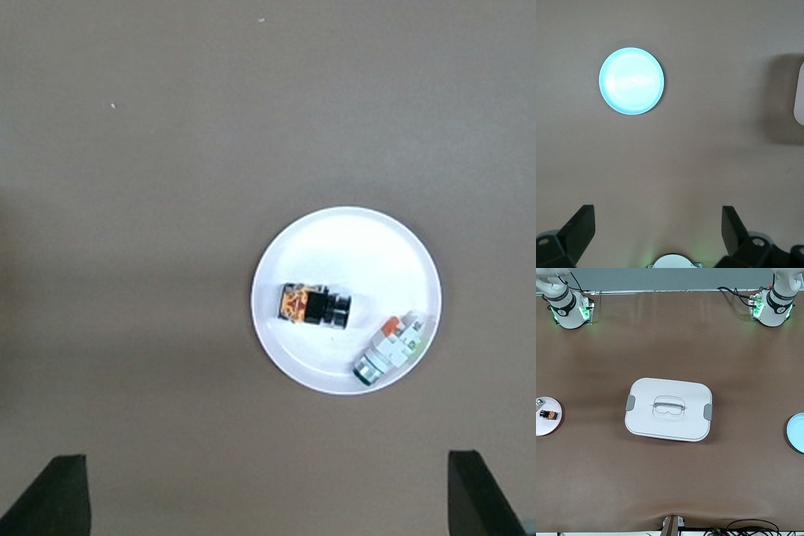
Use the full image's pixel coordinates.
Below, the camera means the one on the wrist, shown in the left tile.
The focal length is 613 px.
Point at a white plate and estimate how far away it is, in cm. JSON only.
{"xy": [344, 248], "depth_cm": 60.2}
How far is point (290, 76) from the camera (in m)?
0.59
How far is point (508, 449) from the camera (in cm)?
62.1
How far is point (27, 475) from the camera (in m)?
0.62
